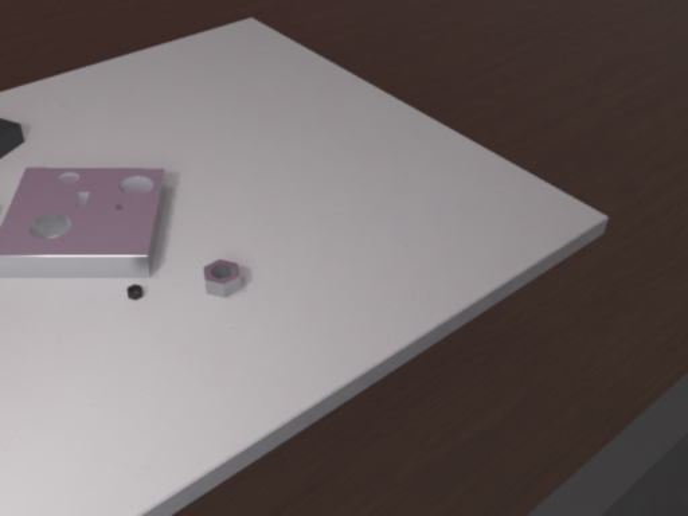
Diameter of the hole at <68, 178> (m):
0.026 metres
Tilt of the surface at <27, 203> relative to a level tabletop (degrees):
0 deg
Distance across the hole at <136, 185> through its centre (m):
0.041 metres
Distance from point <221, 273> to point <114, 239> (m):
0.126 metres
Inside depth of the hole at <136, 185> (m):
0.008 metres
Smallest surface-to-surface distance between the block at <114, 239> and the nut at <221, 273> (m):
0.061 metres
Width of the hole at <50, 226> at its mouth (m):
0.046 metres
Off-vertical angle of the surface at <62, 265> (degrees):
0 deg
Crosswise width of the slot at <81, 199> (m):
0.013 metres
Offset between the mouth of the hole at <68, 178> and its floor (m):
0.004 metres
